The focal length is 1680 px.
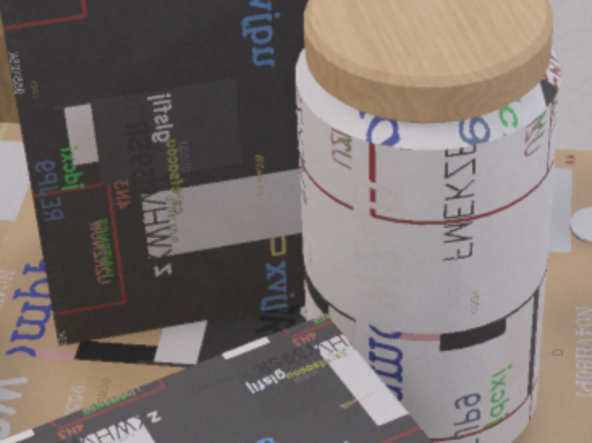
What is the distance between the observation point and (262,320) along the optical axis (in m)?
0.587

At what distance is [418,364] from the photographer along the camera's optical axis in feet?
1.623

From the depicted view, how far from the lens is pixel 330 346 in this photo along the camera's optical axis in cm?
46.8

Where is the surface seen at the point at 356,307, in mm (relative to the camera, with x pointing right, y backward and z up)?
(18, -489, -25)

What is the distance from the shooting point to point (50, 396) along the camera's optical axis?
0.562 metres

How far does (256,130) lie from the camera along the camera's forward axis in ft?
1.771

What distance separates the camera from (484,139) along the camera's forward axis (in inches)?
17.55

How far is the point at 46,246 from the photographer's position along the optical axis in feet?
1.807

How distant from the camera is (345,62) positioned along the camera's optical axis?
44.3 centimetres

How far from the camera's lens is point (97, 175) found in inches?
21.15
